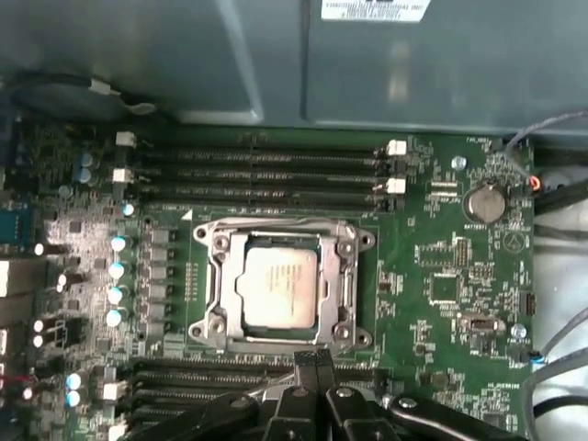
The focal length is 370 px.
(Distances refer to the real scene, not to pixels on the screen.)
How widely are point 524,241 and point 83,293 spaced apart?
0.838ft

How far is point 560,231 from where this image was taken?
0.221 metres

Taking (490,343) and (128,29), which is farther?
(490,343)

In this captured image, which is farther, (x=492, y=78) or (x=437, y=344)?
(x=437, y=344)

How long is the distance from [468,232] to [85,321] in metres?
0.225

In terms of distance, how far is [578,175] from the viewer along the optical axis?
0.223 meters

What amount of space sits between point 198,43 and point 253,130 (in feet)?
0.266

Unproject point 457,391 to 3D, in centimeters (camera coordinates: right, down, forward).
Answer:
(9.3, 9.4, 20.3)

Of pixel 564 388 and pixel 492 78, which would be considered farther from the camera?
pixel 564 388

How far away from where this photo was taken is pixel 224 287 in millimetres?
201

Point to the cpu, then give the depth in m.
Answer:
[280, 280], 0.199 m

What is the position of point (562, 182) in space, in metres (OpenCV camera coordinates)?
(0.167, -0.026, 0.222)

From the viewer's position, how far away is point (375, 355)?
8.05 inches

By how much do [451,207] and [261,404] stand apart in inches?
6.14

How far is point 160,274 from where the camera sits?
0.202m

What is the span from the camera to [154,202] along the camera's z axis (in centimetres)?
21.0

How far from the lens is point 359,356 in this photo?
0.671 ft

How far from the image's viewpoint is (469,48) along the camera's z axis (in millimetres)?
124

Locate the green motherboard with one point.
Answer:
(441, 277)
